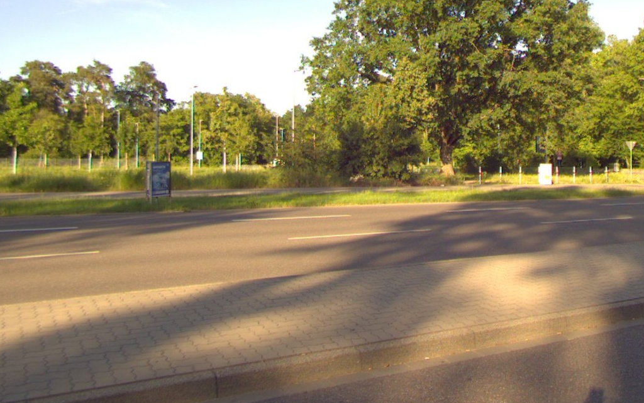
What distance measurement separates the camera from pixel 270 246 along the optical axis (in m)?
9.19

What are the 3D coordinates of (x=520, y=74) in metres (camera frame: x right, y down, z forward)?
(13.48, -8.21, 40.50)

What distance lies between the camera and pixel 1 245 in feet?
30.5

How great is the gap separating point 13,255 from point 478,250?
19.8ft

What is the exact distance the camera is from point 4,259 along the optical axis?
8186mm

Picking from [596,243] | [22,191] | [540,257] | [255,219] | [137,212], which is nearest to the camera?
[540,257]

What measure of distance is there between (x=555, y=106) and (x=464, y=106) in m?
7.42

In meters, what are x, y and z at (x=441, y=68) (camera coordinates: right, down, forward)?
(9.45, -10.10, 47.73)

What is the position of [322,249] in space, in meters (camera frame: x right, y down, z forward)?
(0.03, 0.63, 8.56)

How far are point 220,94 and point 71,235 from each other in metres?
38.1

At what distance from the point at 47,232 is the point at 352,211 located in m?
6.39

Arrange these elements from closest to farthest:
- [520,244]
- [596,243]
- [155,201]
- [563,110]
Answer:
[596,243]
[520,244]
[155,201]
[563,110]

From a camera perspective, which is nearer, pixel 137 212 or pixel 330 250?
pixel 330 250

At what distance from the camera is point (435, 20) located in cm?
4205

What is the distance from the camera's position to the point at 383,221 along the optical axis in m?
12.2

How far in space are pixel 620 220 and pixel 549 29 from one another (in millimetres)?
31285

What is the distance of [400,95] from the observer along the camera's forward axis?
110ft

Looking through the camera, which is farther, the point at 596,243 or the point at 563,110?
the point at 563,110

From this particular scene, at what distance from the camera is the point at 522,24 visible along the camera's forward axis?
37.7 meters

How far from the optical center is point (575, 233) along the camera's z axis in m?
10.4

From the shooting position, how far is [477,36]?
41913 millimetres

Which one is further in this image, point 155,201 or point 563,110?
point 563,110

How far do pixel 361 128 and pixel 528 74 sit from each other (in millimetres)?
16963
